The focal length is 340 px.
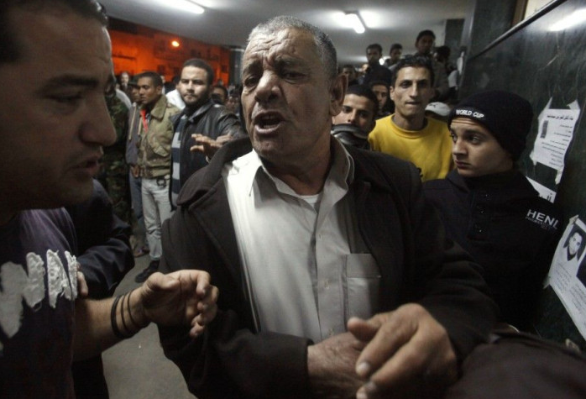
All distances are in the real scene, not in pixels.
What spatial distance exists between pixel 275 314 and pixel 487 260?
3.22 ft

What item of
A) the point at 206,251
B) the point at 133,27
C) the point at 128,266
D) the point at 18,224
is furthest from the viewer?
the point at 133,27

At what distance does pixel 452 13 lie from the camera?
8.49 m

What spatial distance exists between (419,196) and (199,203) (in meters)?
0.76

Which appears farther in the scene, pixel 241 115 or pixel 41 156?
pixel 241 115

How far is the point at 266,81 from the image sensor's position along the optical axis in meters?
1.19

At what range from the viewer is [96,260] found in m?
1.36

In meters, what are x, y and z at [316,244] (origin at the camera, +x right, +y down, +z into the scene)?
(0.08, 0.14, 1.09)

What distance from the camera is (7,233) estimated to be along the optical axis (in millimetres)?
748

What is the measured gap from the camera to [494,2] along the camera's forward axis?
3984mm

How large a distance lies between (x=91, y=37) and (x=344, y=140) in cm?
152

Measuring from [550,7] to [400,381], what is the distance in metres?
2.27

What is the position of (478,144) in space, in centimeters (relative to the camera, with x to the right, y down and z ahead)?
(89, -26, 162)

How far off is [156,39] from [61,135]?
533 inches

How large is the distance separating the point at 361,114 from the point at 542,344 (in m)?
2.14

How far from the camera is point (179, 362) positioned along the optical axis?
1.02m

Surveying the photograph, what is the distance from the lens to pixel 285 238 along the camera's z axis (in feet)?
3.68

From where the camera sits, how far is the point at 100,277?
1335 mm

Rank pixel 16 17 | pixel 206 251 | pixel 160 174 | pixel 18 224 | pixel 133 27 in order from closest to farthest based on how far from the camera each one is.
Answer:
pixel 16 17
pixel 18 224
pixel 206 251
pixel 160 174
pixel 133 27

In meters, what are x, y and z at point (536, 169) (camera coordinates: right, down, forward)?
(1.29, -0.16, 1.80)

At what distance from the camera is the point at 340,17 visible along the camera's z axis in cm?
923

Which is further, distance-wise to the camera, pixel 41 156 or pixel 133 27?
pixel 133 27

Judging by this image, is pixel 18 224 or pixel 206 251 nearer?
pixel 18 224
